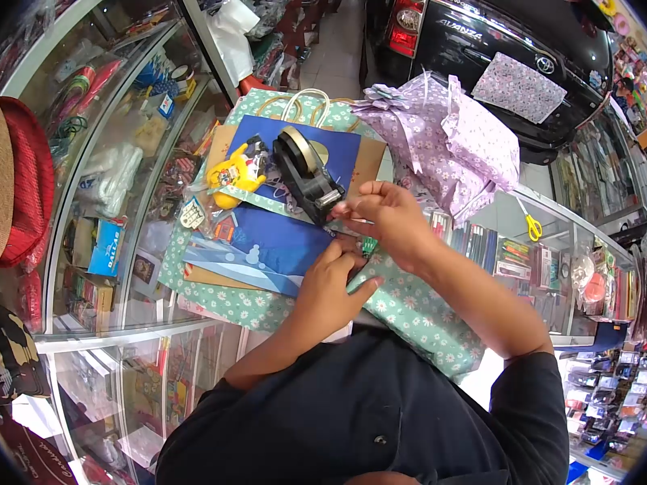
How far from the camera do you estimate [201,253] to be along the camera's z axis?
0.405m

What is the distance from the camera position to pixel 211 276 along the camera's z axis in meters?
0.407

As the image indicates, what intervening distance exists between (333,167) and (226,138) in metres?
0.235

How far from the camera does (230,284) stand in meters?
0.410

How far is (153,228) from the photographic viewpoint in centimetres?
65.1

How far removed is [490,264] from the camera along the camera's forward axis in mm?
624

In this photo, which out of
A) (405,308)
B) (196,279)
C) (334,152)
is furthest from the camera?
(334,152)

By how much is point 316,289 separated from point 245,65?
0.827 m

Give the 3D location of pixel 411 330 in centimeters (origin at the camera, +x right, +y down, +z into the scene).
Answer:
(12.8, 12.9, 33.1)

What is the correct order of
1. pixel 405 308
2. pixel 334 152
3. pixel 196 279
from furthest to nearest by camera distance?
pixel 334 152, pixel 196 279, pixel 405 308

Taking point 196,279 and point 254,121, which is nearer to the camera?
point 196,279

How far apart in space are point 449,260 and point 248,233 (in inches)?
12.80

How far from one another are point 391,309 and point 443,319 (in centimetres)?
8.6

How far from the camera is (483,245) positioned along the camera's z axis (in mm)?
628

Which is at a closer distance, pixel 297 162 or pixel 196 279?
pixel 297 162

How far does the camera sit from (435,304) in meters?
0.335

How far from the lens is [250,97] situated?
49.6 centimetres

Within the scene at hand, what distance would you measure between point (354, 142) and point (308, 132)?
9.3 centimetres

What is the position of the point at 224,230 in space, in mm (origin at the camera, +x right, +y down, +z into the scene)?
(-179, -21, 424)

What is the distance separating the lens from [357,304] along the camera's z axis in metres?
0.324

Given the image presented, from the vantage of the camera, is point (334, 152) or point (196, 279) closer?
point (196, 279)

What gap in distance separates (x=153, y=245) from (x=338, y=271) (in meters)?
0.622

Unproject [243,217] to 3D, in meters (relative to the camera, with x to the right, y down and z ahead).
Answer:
(-0.144, -0.044, 0.432)
